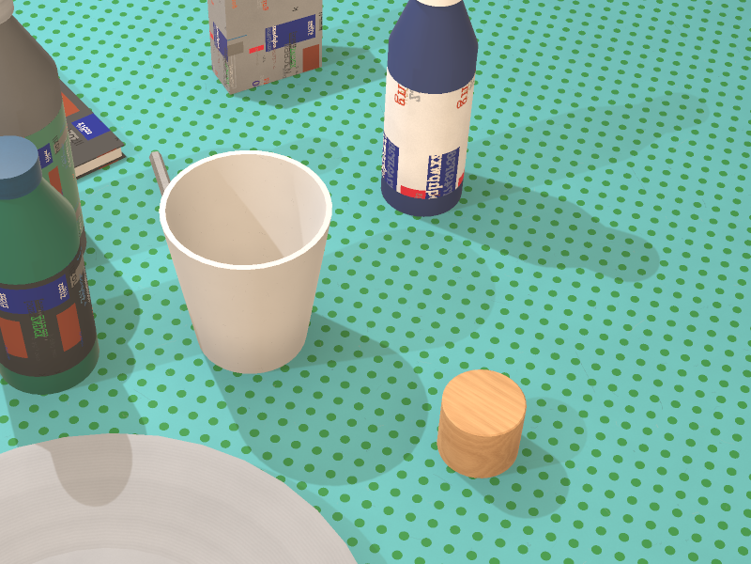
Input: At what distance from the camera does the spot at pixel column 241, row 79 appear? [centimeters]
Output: roughly 87.4 cm
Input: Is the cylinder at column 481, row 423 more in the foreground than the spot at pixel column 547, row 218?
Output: yes
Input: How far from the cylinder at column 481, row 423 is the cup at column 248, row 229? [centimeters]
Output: roughly 17.1 cm
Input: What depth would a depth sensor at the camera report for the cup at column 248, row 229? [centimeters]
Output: roughly 72.9 cm
